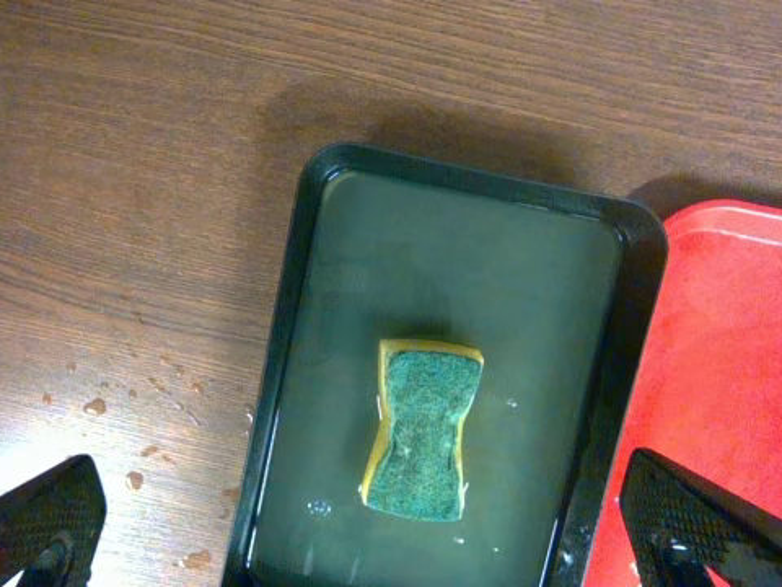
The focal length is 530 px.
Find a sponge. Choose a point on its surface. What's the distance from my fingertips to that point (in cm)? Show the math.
Where the fingertips would meet: pixel (361, 482), depth ≈ 9.5 cm
Sponge: pixel (414, 488), depth ≈ 28.7 cm
Ahead = object depth - fingertip depth = 28.7 - 9.5 = 19.2 cm
Right of the fingertips ≈ 2.7 cm
Down from the fingertips ≈ 7.1 cm
Total distance = √(ahead² + right² + down²) = √(19.2² + 2.7² + 7.1²) = 20.6 cm
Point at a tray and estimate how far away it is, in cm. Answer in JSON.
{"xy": [450, 253], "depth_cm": 30.5}
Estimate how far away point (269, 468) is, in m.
0.316
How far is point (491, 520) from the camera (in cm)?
31.3
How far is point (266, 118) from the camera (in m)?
0.309
